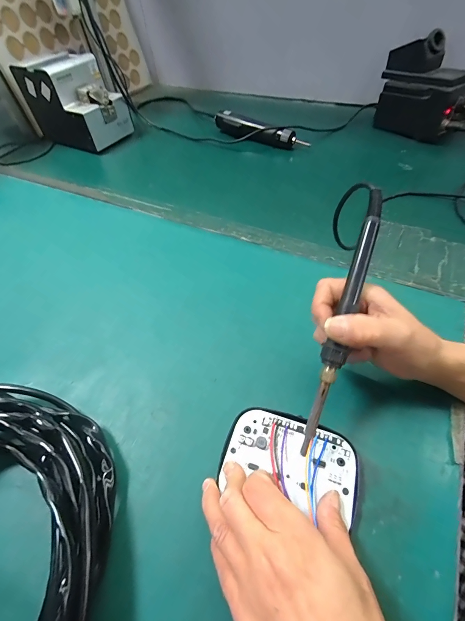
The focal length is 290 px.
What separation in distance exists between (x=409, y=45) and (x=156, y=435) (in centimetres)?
78.6

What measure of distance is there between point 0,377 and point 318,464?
333 mm

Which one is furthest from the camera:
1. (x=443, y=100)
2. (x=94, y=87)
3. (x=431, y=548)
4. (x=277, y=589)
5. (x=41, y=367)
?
(x=94, y=87)

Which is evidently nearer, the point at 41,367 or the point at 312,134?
the point at 41,367

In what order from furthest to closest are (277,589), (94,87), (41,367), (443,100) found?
(94,87) > (443,100) > (41,367) > (277,589)

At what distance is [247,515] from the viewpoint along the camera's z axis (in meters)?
0.183

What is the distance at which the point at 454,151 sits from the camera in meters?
0.569

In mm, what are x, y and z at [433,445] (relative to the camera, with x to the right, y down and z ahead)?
(172, 115, 248)

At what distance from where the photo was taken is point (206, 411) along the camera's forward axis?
0.905 feet

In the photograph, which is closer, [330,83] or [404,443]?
[404,443]

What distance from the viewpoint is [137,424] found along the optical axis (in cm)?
27.5

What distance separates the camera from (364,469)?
24.3 cm

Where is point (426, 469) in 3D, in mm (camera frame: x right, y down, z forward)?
(159, 130, 239)

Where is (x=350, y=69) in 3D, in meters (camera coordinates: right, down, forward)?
(0.271, -0.556, 0.670)

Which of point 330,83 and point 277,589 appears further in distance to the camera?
point 330,83

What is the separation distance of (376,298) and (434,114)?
58.0 cm

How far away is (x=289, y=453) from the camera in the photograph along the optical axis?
24.9 centimetres

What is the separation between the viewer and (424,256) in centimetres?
39.8

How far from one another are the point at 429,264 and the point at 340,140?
15.50 inches

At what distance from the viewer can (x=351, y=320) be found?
0.211 metres

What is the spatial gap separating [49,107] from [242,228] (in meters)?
0.538

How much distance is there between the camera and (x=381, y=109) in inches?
25.01

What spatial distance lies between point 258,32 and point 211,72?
0.792ft
